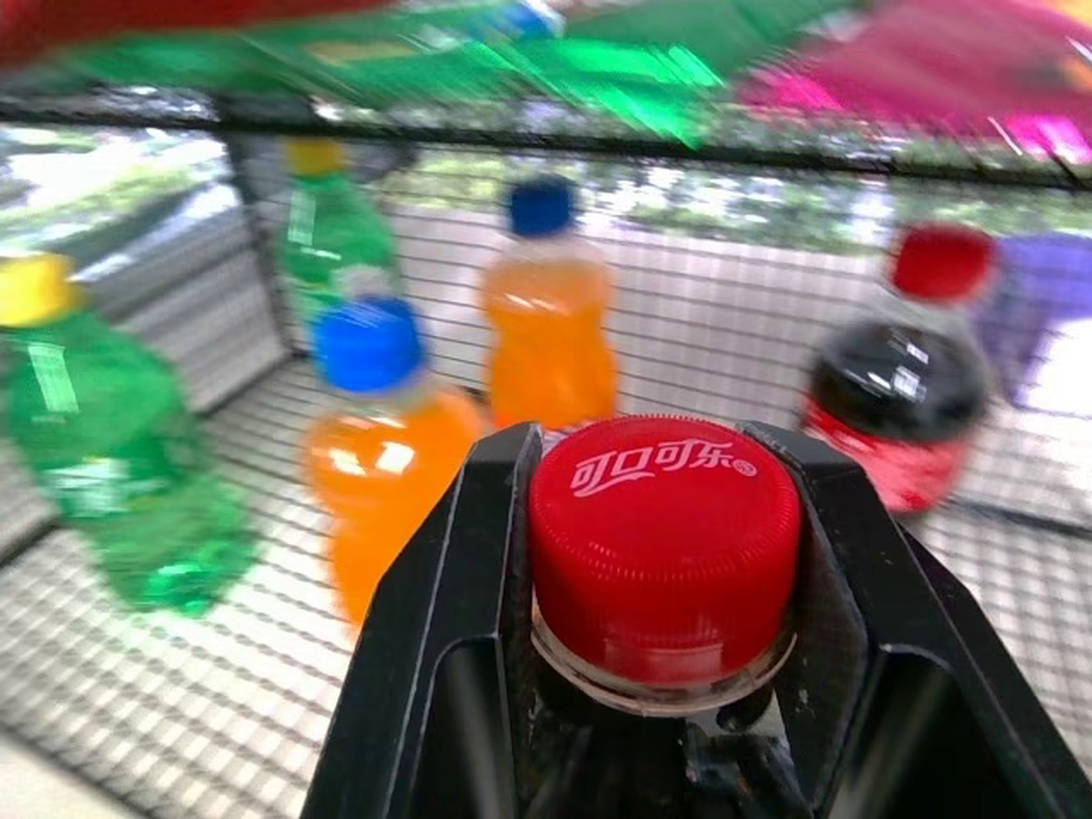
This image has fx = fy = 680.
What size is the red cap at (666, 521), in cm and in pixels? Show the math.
True size ≈ 3.2 cm
Opposite edges: (666, 417), (666, 690)
Apparent size = 690 - 417 = 273 px
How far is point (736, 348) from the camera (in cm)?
44.4
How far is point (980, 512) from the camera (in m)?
0.329
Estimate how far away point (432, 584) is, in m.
0.065
